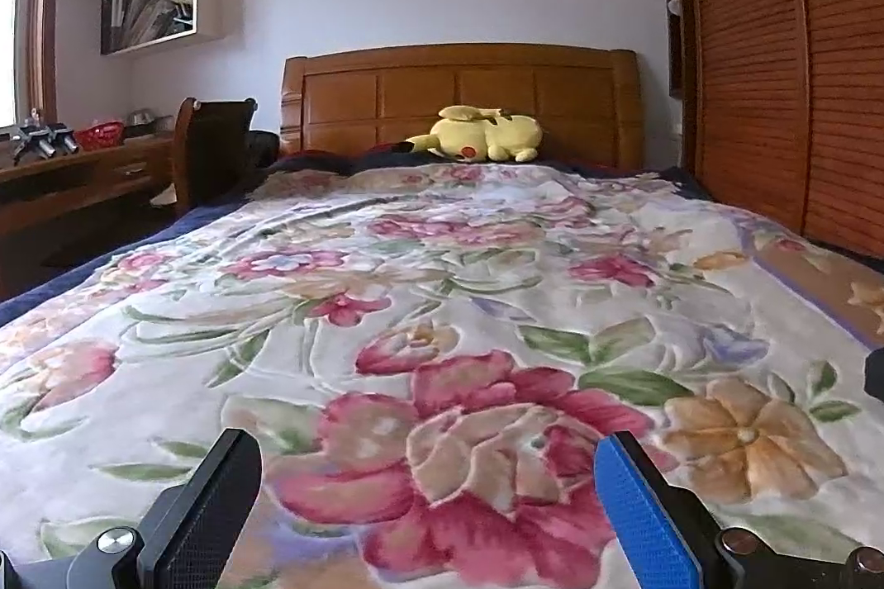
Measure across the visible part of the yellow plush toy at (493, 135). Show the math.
True size ≈ 37.0 cm
Endpoints: (431, 130), (540, 140)
Apparent size = √((540 − 431)² + (140 − 130)²) = 109 px
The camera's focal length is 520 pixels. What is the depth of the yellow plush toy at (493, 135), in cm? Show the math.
Depth = focal length × true size / apparent size = 520 × 37.0 / 109 = 176.5 cm
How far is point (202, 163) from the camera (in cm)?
129.0
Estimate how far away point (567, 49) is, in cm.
182.3
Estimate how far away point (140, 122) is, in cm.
184.8
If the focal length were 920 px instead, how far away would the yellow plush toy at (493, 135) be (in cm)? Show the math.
Depth = focal length × true size / apparent size = 920 × 37.0 / 109 = 312.3 cm
